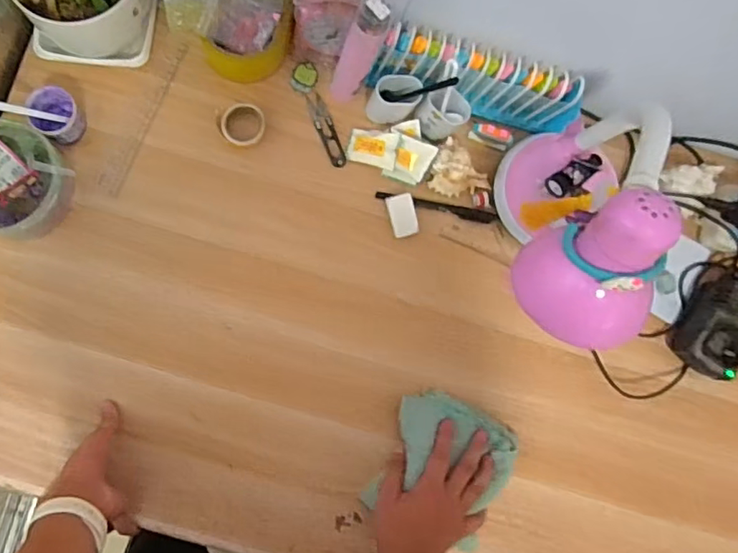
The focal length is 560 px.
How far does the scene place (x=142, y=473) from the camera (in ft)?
1.918

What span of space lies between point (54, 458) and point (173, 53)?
47.5 cm

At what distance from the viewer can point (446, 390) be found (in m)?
0.669

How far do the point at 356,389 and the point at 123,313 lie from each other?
0.277 metres

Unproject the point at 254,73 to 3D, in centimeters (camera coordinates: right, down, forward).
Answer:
(-13.0, -22.9, 59.9)

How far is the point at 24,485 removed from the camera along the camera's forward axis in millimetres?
558

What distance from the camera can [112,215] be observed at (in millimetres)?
588

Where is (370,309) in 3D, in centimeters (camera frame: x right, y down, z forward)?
(-0.2, 3.7, 65.7)

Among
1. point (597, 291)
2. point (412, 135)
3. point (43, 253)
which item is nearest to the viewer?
point (597, 291)

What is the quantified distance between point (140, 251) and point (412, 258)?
1.022 feet

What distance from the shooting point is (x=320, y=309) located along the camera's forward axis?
2.106ft

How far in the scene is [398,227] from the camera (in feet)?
2.132

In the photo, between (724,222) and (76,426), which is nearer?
(76,426)

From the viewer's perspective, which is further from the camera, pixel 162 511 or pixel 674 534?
pixel 674 534

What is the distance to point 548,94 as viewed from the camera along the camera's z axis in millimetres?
650

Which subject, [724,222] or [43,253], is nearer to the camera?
[43,253]

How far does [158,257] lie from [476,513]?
17.32 inches

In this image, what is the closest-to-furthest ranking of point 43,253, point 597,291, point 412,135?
point 597,291
point 43,253
point 412,135

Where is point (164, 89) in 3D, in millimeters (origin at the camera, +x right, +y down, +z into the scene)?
(-241, -220, 613)

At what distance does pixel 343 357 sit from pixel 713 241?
45.7cm

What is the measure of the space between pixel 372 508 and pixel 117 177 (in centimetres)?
46.1

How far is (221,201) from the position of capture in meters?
0.612

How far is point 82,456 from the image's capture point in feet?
1.692
